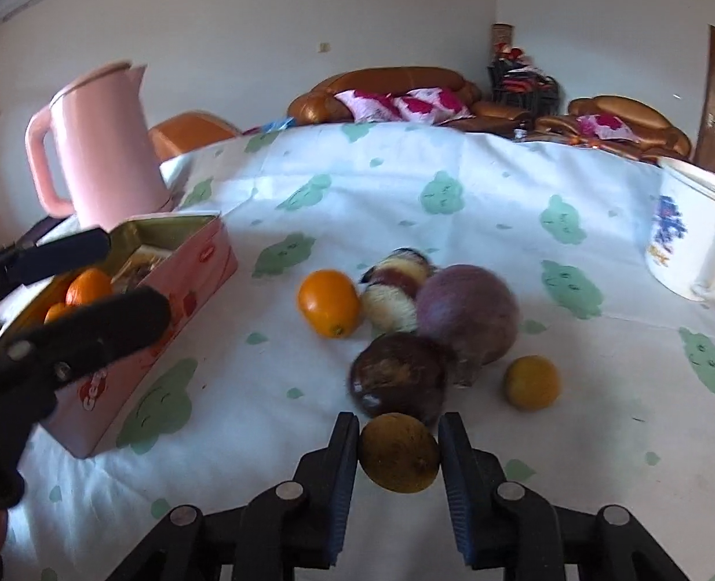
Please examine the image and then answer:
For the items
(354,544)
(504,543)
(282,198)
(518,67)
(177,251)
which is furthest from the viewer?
(518,67)

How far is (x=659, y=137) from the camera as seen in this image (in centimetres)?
215.1

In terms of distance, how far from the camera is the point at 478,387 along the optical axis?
16.1 cm

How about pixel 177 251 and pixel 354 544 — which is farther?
pixel 177 251

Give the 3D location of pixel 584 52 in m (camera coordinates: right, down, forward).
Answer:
(2.339, -2.741, 2.652)

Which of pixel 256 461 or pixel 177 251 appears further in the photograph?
pixel 177 251

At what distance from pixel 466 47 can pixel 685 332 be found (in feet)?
13.884

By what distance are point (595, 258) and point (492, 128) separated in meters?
2.784

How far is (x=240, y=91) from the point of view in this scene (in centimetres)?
222.5

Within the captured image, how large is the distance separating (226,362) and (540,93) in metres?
4.091

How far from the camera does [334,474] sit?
0.082 metres

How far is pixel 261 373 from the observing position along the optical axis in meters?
0.185

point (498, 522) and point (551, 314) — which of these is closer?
point (498, 522)

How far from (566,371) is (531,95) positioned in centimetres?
394.1

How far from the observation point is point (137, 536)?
11.0 centimetres

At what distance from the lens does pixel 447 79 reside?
2956mm

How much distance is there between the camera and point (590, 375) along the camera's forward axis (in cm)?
15.5

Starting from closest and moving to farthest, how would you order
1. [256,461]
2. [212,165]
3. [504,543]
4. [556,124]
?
1. [504,543]
2. [256,461]
3. [212,165]
4. [556,124]

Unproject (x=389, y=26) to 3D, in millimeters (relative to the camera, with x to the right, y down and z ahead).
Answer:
(205, -2464, 2628)

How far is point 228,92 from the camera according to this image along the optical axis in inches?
85.53

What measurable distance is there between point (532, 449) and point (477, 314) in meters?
0.065

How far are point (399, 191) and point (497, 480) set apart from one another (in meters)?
0.320

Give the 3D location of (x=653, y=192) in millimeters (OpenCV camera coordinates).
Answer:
(301, -116, 266)
